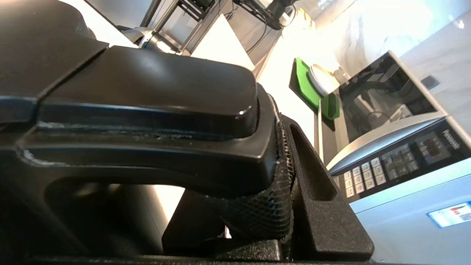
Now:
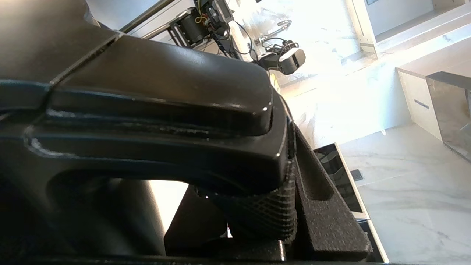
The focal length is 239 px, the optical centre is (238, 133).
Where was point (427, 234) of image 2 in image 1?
out of view
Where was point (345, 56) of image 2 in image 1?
out of view
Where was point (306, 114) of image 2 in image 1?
[351, 36]
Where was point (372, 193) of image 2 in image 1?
[454, 96]
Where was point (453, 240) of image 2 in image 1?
out of view
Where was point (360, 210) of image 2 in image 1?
[434, 110]
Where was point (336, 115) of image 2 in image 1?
[387, 24]
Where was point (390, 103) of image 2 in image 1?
out of view
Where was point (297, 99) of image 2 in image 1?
[335, 25]
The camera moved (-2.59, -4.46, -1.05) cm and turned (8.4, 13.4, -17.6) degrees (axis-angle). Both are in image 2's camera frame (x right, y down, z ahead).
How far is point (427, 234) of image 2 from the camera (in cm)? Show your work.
Same point in image 1: out of view, so can't triangulate
Depth ≈ 71.6 cm
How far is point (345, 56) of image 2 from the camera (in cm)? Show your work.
Same point in image 1: out of view, so can't triangulate
Depth ≈ 165.1 cm
